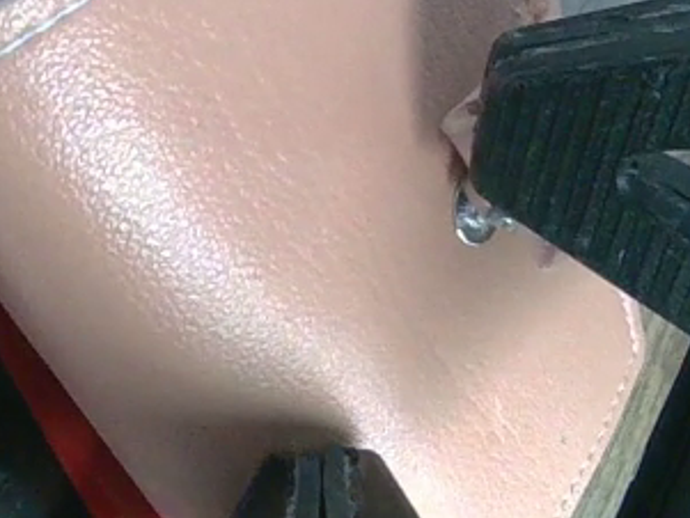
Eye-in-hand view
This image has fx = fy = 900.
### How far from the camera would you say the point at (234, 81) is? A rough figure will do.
approximately 76 mm

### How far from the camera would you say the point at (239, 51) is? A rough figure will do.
approximately 76 mm

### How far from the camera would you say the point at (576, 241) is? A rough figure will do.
approximately 94 mm

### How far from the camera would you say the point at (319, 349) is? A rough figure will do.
approximately 90 mm

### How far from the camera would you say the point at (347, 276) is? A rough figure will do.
approximately 91 mm

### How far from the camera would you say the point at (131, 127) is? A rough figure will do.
approximately 69 mm

